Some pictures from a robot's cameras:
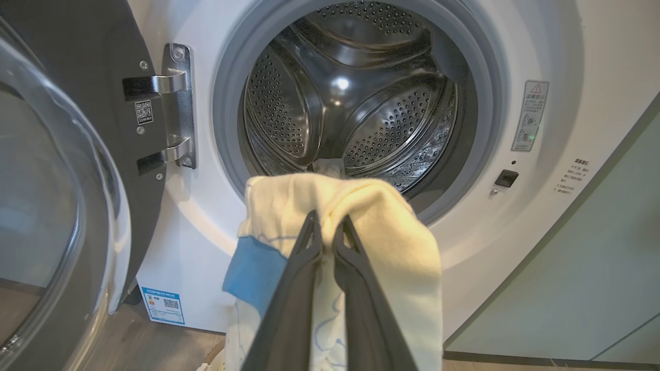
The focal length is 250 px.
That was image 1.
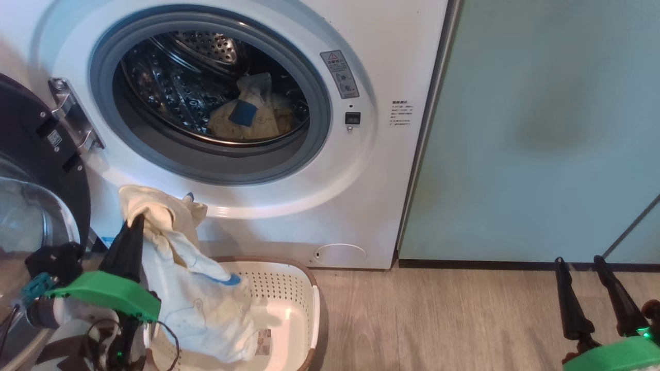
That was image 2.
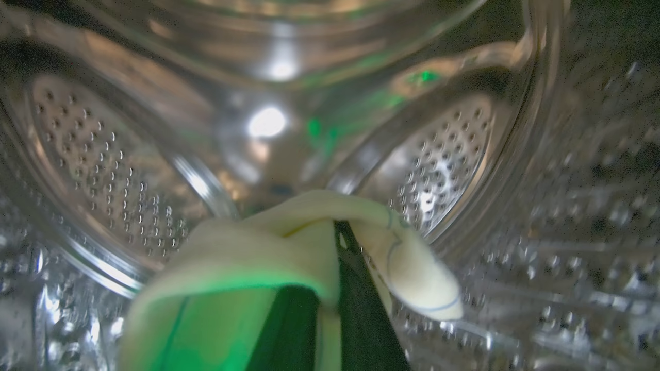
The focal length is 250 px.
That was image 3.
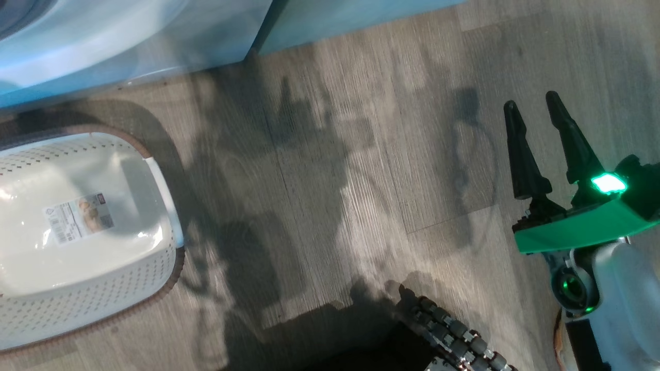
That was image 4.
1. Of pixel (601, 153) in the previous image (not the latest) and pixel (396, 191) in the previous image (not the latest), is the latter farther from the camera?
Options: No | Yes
Yes
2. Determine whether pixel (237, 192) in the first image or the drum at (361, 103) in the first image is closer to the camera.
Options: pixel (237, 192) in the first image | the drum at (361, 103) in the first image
pixel (237, 192) in the first image
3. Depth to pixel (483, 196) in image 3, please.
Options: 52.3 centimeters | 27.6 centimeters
27.6 centimeters
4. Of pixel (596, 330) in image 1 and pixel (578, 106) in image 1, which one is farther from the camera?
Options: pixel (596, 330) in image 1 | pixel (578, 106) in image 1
pixel (596, 330) in image 1
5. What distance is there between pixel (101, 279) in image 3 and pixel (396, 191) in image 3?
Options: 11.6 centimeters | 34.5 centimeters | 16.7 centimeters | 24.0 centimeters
34.5 centimeters
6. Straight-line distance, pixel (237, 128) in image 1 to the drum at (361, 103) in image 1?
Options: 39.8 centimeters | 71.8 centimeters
39.8 centimeters
